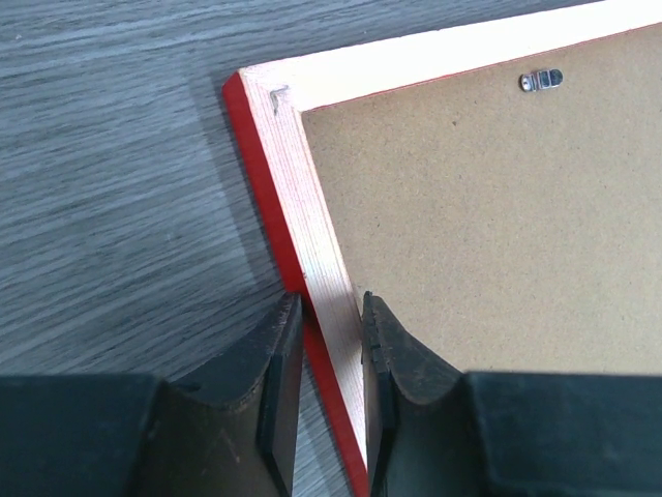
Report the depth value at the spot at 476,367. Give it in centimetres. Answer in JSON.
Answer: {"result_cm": 18.4}
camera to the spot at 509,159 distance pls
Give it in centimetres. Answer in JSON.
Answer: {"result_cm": 18.8}
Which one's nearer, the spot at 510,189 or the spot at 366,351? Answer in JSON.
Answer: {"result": "spot at 366,351"}
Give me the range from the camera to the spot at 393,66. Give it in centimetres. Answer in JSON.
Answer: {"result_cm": 15.0}
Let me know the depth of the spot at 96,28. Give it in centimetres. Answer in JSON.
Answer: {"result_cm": 12.4}
